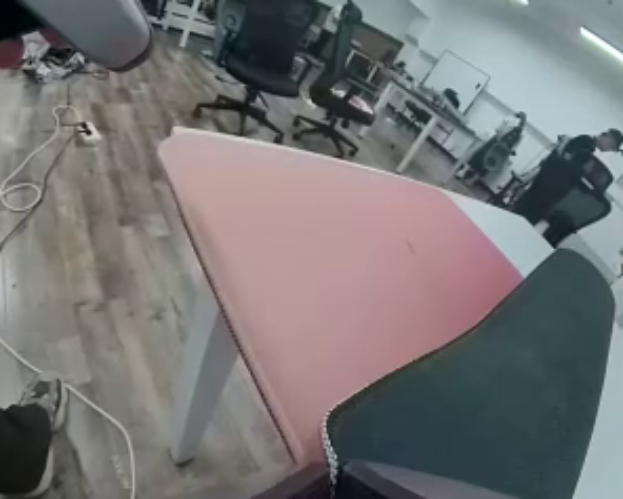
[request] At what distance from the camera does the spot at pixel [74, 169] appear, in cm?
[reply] 127.9 cm
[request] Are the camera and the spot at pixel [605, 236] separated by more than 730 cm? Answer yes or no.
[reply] no
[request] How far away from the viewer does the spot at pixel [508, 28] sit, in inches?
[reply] 169.3 in
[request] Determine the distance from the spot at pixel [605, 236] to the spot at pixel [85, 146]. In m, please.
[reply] 6.028 m
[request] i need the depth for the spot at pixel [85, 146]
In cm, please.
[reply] 143.0 cm
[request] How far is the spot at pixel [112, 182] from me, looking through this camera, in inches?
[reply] 51.8 in
